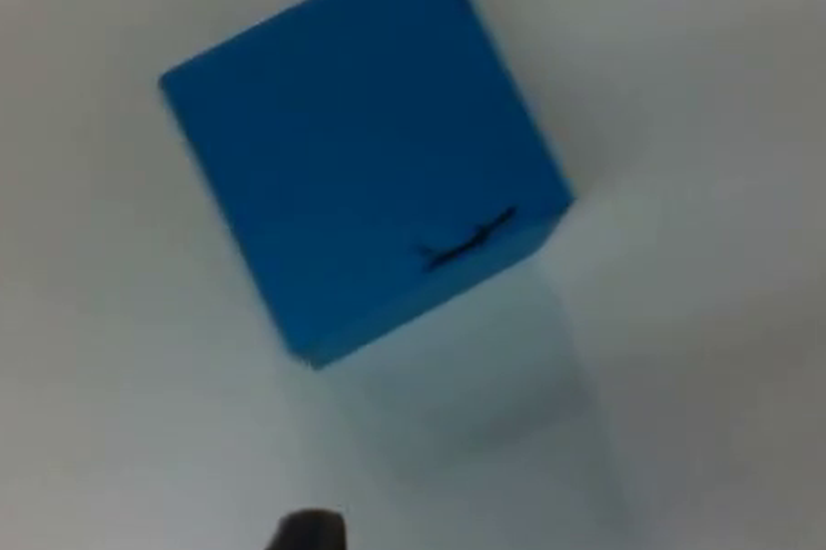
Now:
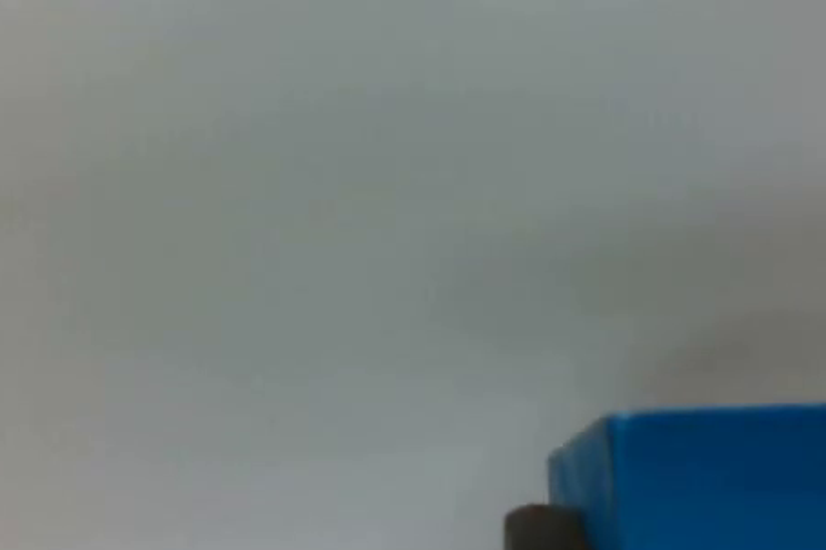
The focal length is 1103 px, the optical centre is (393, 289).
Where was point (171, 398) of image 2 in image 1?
[19, 264]
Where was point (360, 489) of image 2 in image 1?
[200, 314]
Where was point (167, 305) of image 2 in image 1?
[0, 183]
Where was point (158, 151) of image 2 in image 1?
out of view
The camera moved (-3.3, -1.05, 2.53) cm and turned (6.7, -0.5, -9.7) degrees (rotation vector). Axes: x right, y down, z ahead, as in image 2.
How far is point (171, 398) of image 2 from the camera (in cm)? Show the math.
Match in image 1: (19, 264)
Lens distortion: small
Corrected for the turn = (19, 264) rotated by (-6.7, 0.5, 9.7) degrees = (28, 331)
Parallax in x = 28 − 171 = -143 px
Pixels from centre = 28 − 393 = -365 px
Depth = (focal length × move right − pixels from centre × move ahead) / parallax = (1103 × (-3.3) − (-365) × 2.53) / (-143) = (-3639.9 − (-923.45)) / (-143) = -2716.45 / (-143) = 19.0 cm
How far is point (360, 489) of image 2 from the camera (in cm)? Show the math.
Match in image 1: (200, 314)
Lens distortion: small
Corrected for the turn = (200, 314) rotated by (-6.7, 0.5, 9.7) degrees = (196, 411)
Parallax in x = 196 − 360 = -164 px
Pixels from centre = 196 − 393 = -197 px
Depth = (focal length × move right − pixels from centre × move ahead) / parallax = (1103 × (-3.3) − (-197) × 2.53) / (-164) = (-3639.9 − (-498.41)) / (-164) = -3141.49 / (-164) = 19.2 cm
